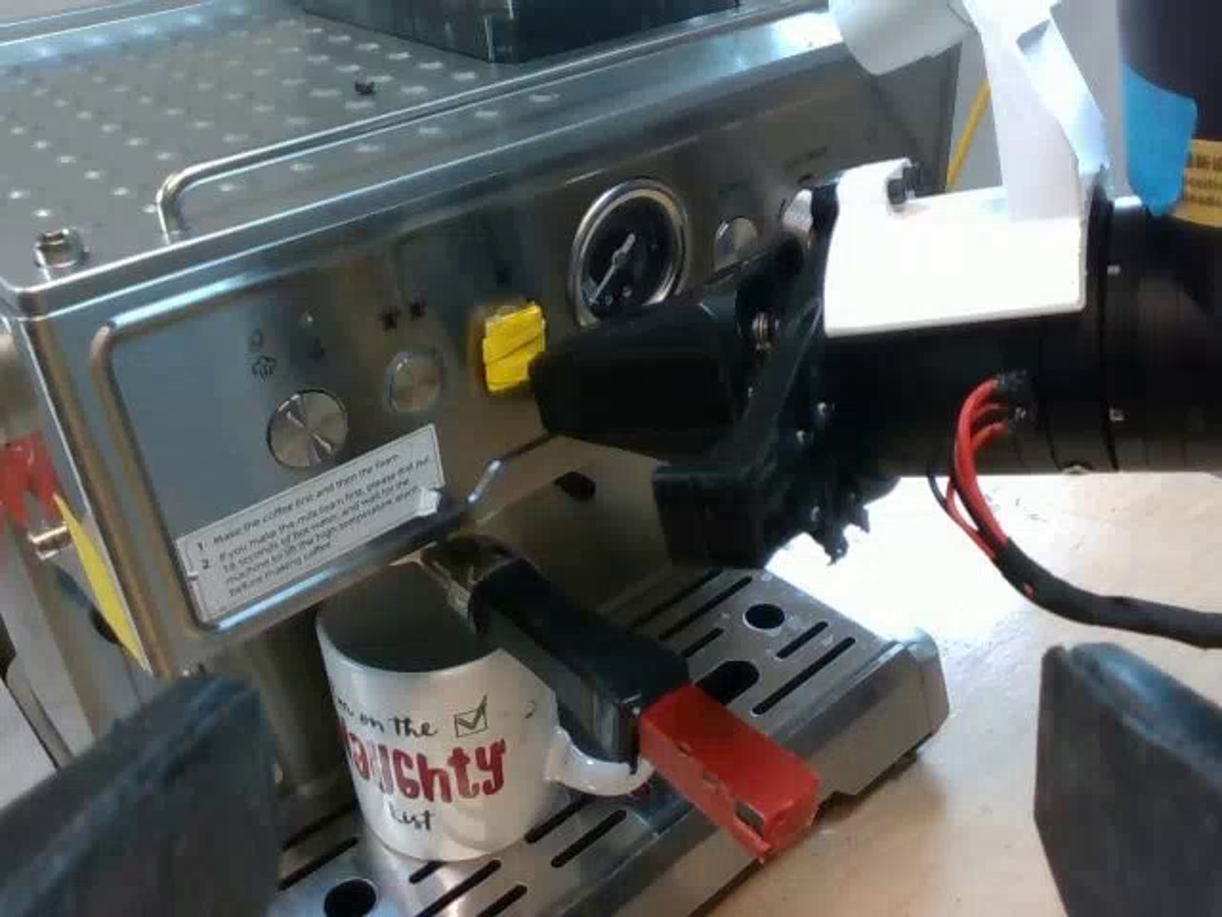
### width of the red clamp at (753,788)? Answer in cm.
2.4 cm.

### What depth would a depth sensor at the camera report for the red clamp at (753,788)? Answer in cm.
27.8 cm.

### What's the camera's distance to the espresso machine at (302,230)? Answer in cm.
25.0 cm.

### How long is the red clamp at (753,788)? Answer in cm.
4.9 cm.

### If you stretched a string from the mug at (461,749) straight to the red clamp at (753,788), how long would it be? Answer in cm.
15.4 cm.

